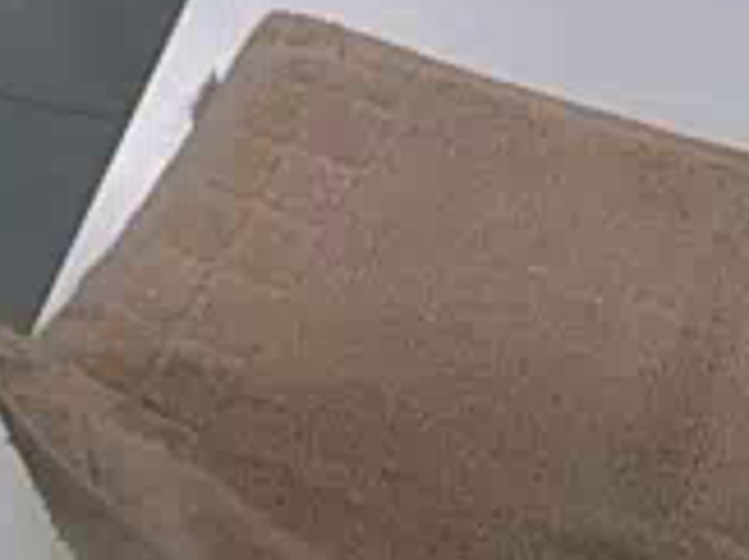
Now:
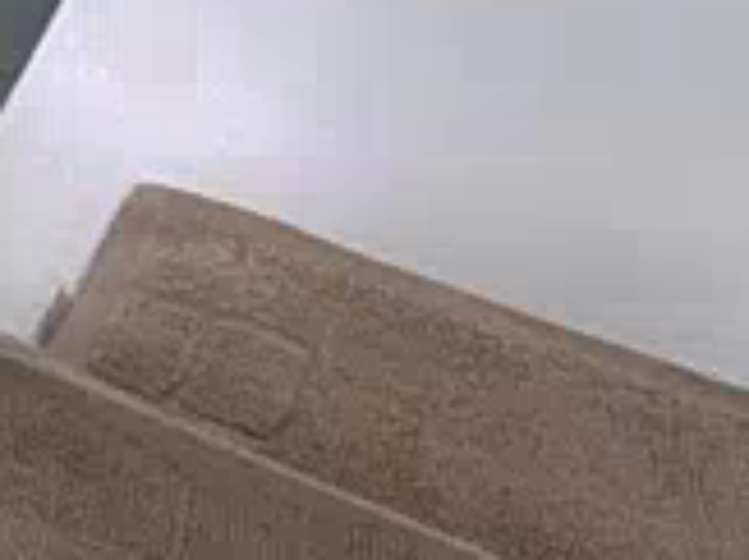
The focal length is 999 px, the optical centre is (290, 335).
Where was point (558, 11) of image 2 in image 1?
out of view
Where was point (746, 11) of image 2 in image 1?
out of view
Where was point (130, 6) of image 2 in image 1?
out of view
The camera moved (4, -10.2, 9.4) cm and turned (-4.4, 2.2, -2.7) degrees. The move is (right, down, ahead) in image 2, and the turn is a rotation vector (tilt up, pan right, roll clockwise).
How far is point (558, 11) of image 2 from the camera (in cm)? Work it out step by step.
In image 1: out of view, so can't triangulate
Estimated depth ≈ 34.5 cm
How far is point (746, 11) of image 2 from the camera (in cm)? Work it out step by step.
In image 1: out of view, so can't triangulate
Estimated depth ≈ 34.7 cm
